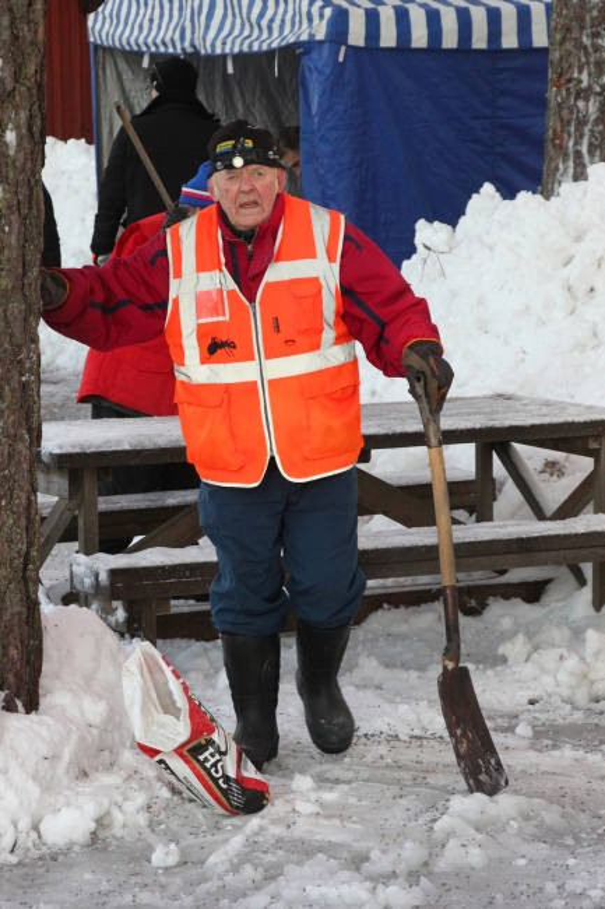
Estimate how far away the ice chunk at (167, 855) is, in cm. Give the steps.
Edges: (151, 856), (180, 856)
Real size ≈ 6.7 cm
Size in pixels = 180 - 151 = 29 px
Focal length ≈ 2590 px
Distance = focal length × real size / size in pixels = 2590 × 6.7 / 29 = 598.4 cm
